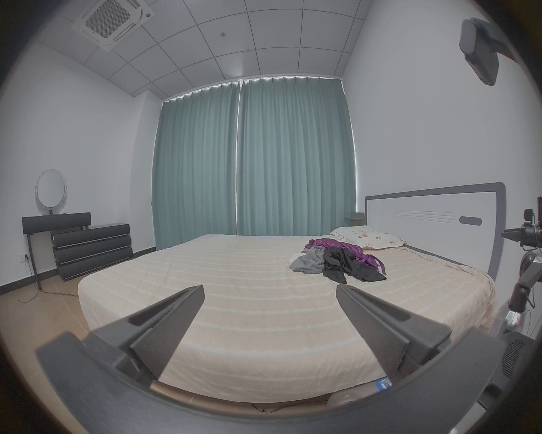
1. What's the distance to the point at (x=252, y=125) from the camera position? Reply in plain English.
It's about 192.5 centimetres away.
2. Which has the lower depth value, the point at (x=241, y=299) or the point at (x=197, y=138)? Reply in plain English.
Looks like the point at (x=241, y=299).
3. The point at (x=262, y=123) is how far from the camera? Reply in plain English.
The depth is 191.3 centimetres.
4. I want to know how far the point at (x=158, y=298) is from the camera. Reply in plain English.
Somewhere near 41.8 centimetres.
